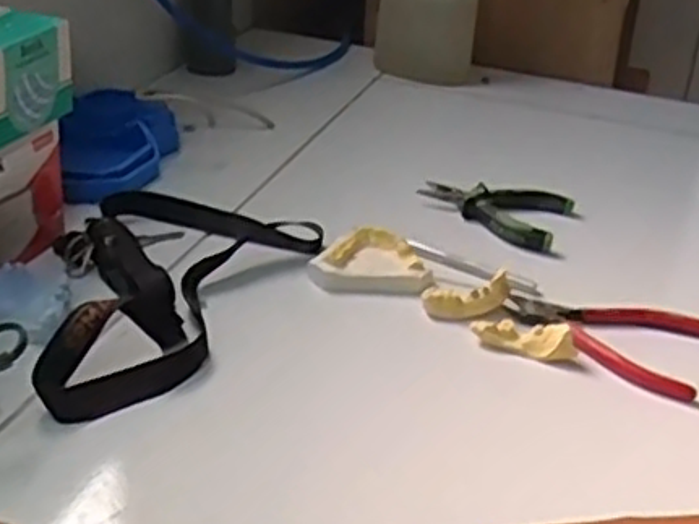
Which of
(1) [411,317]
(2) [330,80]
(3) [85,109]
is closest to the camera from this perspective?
(1) [411,317]

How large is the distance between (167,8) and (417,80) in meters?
0.275

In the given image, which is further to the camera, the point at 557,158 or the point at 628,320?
the point at 557,158

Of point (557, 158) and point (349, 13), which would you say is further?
point (349, 13)

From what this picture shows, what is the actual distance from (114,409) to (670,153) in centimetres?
58.5

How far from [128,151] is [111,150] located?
0.55 inches

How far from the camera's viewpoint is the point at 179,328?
1.811ft

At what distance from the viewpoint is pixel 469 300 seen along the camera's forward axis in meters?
0.584

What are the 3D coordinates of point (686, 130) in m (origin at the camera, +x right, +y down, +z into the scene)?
(0.321, -0.125, 0.886)

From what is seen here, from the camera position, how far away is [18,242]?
22.91 inches

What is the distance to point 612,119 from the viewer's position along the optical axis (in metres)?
0.917

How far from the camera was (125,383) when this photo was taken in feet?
1.650

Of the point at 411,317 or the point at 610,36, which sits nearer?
the point at 411,317

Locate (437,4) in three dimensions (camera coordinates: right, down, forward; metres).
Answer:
(0.088, -0.259, 0.937)

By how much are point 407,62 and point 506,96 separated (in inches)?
4.30

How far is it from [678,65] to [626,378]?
128.6 centimetres

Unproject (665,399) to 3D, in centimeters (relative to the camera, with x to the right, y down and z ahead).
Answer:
(17.6, 7.7, 52.6)

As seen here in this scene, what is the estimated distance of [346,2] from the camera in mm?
1058

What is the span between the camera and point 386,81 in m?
0.990

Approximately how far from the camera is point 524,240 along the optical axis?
67.2cm

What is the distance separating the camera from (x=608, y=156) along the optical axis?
0.900 meters

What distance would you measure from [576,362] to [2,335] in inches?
12.27

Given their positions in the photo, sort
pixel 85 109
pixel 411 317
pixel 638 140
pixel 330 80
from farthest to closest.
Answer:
pixel 330 80
pixel 638 140
pixel 85 109
pixel 411 317
